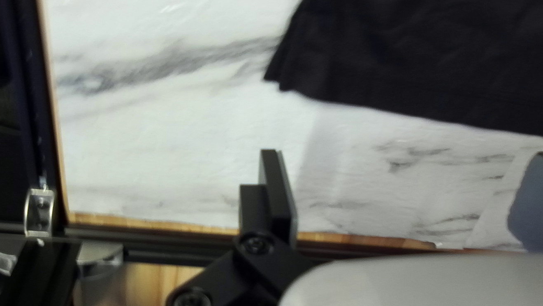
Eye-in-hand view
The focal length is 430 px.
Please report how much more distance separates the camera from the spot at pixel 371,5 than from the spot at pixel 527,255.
~15.8 centimeters
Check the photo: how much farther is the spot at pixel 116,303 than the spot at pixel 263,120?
~9.3 centimeters
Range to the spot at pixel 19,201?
~50.7 centimeters
